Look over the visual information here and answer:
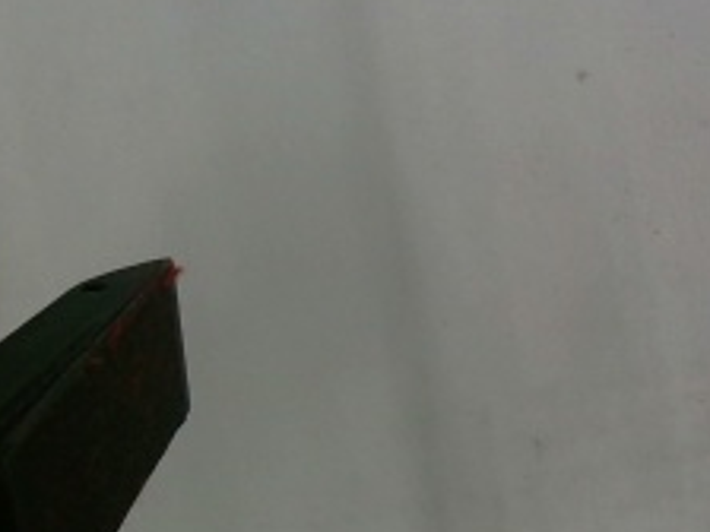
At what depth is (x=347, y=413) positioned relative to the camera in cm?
21.4

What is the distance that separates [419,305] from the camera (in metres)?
0.21

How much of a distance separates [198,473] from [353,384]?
0.06m

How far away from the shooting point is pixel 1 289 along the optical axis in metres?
0.24

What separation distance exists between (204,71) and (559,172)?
0.12 m

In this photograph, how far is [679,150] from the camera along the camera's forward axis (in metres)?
0.19

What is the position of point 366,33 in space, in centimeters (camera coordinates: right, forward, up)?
(0.4, 20.9, 7.1)

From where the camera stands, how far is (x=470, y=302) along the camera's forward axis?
20.2 cm

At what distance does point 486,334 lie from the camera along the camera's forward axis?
20.2 centimetres

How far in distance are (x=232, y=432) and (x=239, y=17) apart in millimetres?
130

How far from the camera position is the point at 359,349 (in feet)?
0.69

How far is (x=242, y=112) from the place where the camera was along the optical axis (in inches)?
8.62

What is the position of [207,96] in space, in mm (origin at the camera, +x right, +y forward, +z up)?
(-45, 221, 53)

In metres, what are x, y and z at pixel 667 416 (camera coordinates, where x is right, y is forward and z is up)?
(0.091, 0.192, -0.044)

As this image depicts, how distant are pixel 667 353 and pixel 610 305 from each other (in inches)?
0.84

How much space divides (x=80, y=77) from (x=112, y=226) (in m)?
0.05

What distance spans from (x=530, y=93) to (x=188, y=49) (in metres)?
0.11

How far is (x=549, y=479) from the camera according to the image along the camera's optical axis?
0.20m
